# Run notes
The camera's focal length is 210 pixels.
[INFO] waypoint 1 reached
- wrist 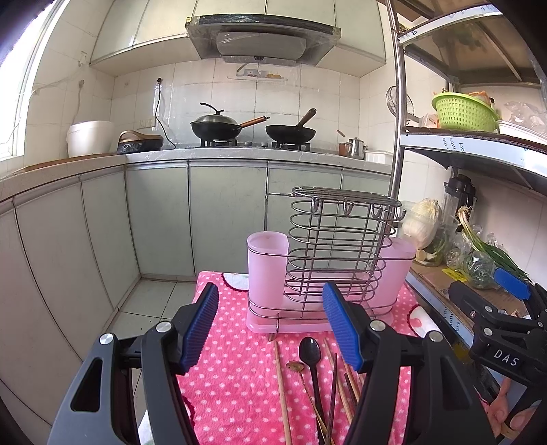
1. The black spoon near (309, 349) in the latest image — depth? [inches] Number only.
11.6
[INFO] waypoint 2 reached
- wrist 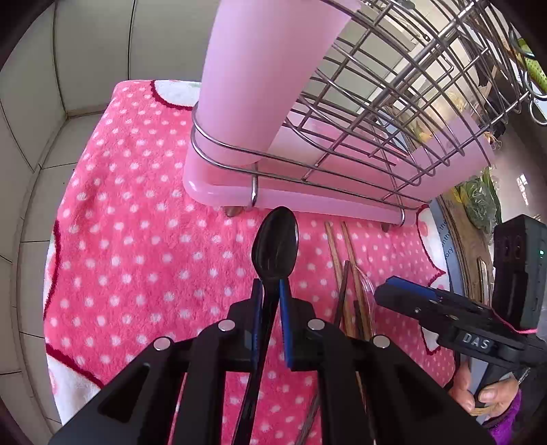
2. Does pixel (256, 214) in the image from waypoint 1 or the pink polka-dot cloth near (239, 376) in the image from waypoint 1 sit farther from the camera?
pixel (256, 214) in the image from waypoint 1
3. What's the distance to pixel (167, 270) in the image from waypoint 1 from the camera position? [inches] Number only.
45.1
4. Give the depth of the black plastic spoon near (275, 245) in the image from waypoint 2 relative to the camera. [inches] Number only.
5.2
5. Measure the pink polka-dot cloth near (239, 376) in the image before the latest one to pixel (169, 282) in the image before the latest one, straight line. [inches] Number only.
43.8
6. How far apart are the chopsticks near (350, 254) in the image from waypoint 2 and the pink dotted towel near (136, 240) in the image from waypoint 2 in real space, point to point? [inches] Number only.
7.5
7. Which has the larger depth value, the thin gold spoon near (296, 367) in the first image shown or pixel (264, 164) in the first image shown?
pixel (264, 164) in the first image shown
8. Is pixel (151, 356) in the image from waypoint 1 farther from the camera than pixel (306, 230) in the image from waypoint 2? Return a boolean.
False
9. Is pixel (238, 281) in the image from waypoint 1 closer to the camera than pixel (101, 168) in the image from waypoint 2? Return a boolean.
False
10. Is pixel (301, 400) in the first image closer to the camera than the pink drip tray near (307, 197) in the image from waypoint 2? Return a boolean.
False
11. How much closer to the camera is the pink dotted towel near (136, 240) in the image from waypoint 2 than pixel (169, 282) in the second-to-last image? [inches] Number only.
41.3
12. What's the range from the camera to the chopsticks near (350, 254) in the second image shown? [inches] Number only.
7.9
